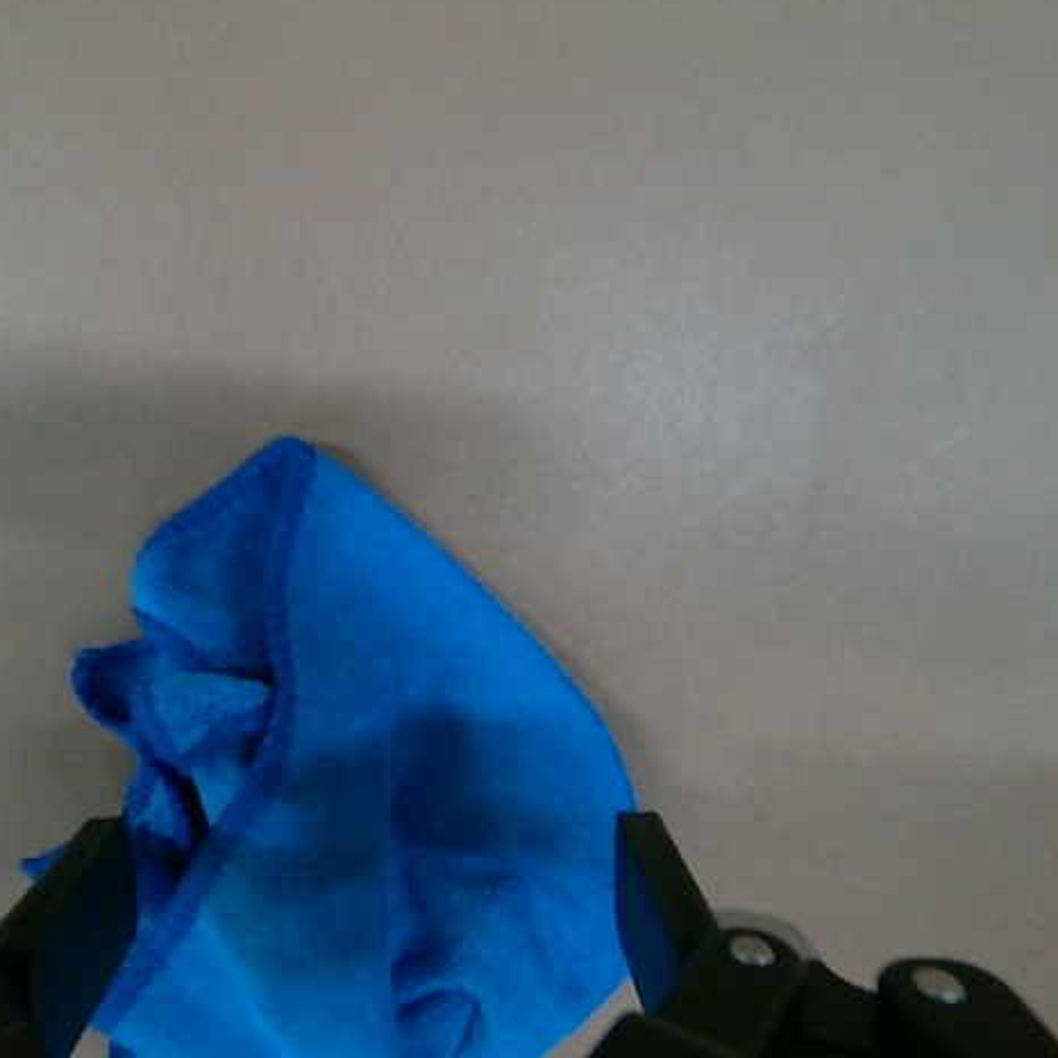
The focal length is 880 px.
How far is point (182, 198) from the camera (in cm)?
19.2
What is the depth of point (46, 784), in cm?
21.0
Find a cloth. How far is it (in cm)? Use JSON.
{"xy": [378, 791], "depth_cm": 17.2}
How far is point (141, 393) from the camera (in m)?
0.198
